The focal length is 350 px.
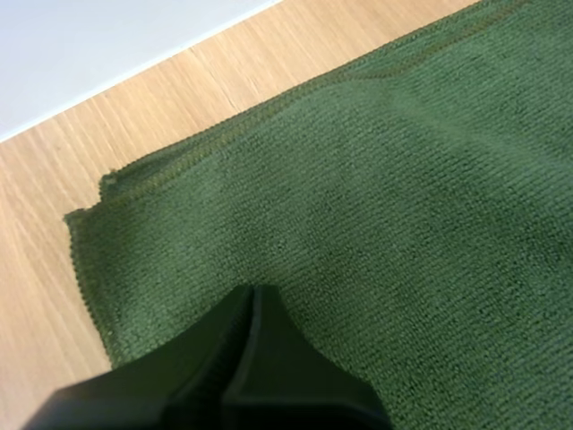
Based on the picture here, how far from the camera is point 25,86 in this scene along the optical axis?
0.149 meters

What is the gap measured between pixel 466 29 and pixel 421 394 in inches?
5.90

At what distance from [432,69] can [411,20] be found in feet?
0.088

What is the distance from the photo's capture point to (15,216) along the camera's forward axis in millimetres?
142

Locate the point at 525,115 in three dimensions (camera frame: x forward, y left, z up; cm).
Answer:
(14.0, -9.4, 4.0)

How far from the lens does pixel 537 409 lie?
0.110 meters

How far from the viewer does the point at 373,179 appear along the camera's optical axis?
136 mm

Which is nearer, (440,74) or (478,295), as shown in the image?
(478,295)

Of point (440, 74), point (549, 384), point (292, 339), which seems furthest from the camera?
point (440, 74)

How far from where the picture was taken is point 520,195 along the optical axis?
129 millimetres

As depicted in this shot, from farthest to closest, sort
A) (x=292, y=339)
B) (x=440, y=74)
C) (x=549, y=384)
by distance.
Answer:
(x=440, y=74) → (x=549, y=384) → (x=292, y=339)

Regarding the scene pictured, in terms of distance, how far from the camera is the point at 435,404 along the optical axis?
0.113 m

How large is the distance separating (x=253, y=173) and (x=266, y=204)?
14 mm

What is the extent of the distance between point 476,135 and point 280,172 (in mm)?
80

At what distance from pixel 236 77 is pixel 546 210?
5.27 inches

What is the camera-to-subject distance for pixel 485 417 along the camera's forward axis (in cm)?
11.1

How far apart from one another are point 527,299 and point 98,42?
0.204m

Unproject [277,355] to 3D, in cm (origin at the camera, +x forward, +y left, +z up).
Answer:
(7.2, 0.3, -3.0)

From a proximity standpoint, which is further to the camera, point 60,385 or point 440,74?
point 440,74

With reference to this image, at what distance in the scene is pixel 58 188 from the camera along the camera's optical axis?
144 mm

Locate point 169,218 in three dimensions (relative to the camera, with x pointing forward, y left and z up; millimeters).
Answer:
(138, 49, -2)

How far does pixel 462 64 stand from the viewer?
0.147 m
